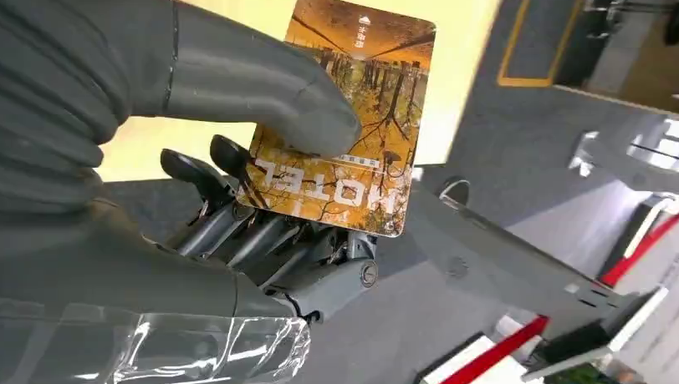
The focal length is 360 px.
proximity winner pixel (590, 336) vs pixel (655, 88): Pixel (590, 336)
pixel (540, 90) camera distance: 2.16 m
pixel (655, 88) to pixel (590, 336) straight line: 1.75 m
pixel (540, 90)–pixel (511, 153) distance: 0.40 m
